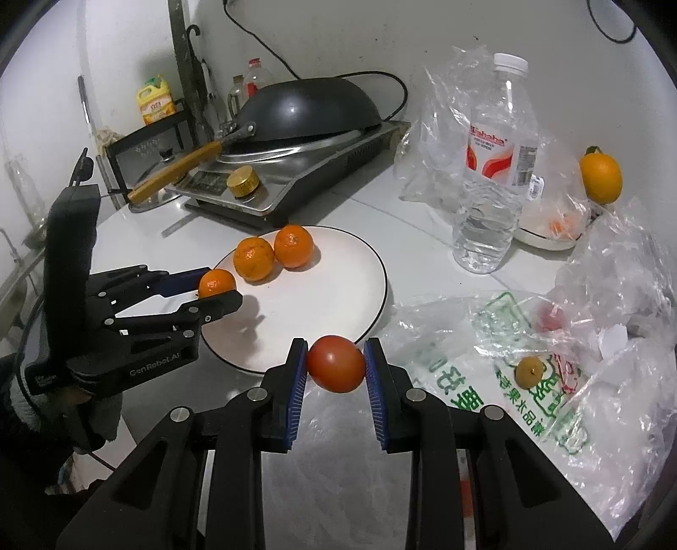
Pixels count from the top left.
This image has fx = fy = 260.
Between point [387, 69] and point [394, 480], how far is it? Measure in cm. 68.0 centimetres.
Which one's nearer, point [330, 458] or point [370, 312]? Point [330, 458].
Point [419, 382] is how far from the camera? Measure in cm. 18.0 centimetres.
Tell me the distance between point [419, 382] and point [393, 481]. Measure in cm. 7.9 centimetres.
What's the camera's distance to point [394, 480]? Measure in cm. 12.8 centimetres.
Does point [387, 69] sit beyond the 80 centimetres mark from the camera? No.
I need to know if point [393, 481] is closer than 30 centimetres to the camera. Yes.
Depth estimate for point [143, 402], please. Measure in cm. 17.3 centimetres.
